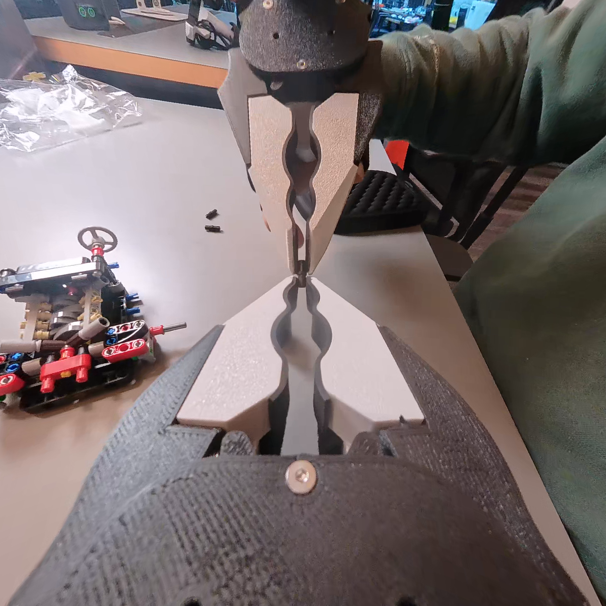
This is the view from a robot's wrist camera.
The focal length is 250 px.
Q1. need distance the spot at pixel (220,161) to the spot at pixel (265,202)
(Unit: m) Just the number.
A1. 0.311

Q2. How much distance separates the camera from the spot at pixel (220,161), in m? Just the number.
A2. 0.390

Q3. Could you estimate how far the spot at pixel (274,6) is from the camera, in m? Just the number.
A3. 0.142

